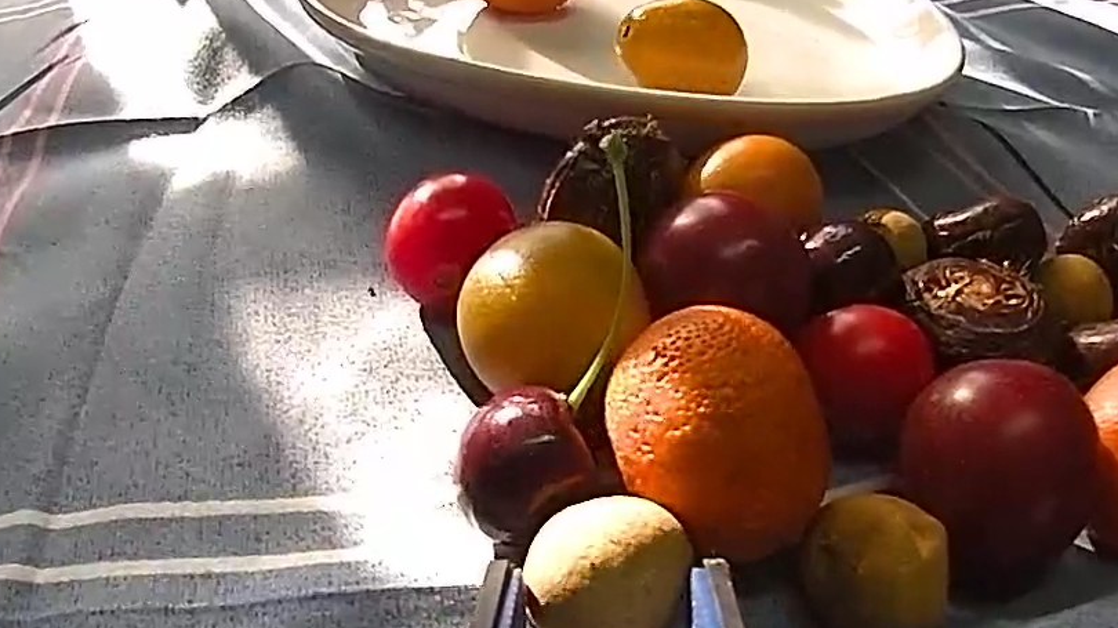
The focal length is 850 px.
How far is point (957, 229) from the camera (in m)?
0.210
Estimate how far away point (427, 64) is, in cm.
22.1
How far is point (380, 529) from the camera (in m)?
0.152
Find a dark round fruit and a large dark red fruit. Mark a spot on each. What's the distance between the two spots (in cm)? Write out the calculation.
Dark round fruit: at (523, 454), depth ≈ 13.4 cm
Large dark red fruit: at (998, 442), depth ≈ 14.2 cm
Gap across the image ≈ 8.4 cm
Depth gap = 14.2 - 13.4 = 0.8 cm
Total distance = sqrt(gap across the image^2 + depth gap^2) = sqrt(8.4^2 + 0.8^2) = 8.4 cm
